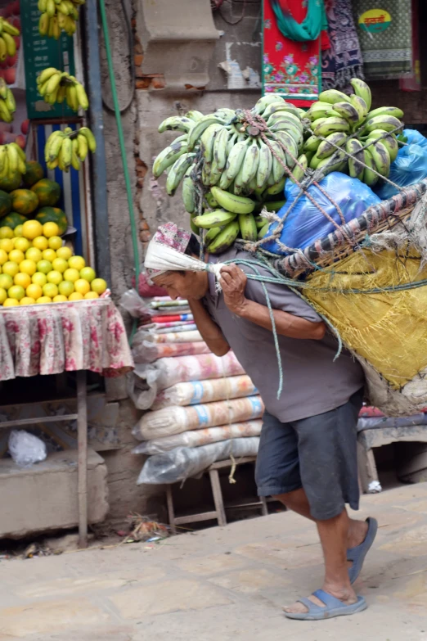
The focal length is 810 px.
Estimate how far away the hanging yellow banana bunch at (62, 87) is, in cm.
439.5
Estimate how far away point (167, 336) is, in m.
4.758
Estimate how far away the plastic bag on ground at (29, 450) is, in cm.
452.7
